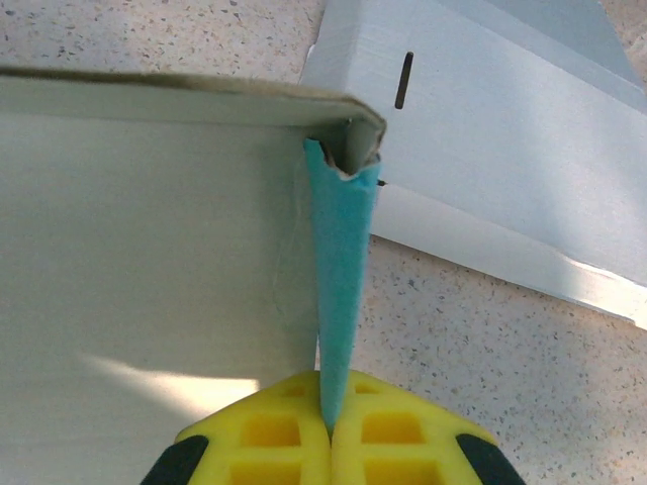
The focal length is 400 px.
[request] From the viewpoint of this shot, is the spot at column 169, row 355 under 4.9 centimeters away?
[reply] no
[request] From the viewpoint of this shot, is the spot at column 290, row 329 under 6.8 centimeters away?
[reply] no
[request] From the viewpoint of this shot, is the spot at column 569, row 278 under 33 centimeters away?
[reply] yes
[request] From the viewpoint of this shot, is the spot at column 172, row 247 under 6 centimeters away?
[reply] no
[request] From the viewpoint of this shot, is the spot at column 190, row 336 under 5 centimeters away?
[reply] no
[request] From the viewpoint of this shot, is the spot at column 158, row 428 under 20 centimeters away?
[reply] yes
